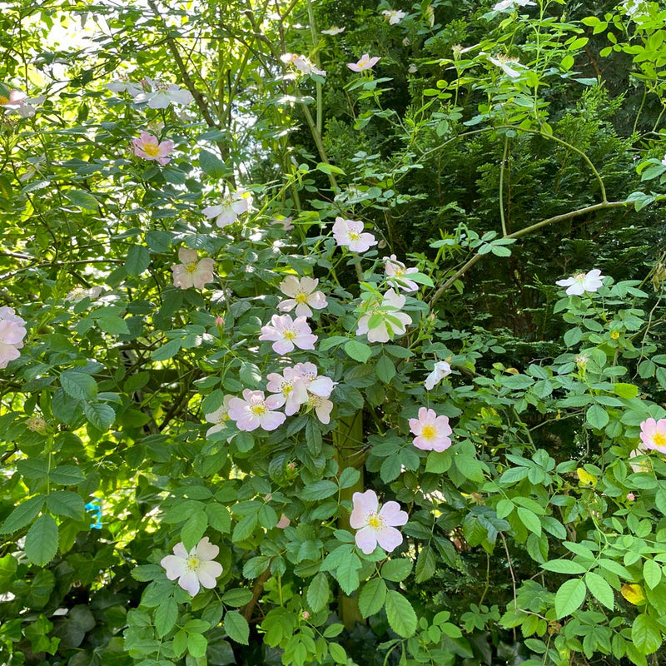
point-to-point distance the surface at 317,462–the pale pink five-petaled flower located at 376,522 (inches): 2.9
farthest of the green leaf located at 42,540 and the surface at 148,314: surface at 148,314
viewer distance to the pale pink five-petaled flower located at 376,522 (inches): 25.7
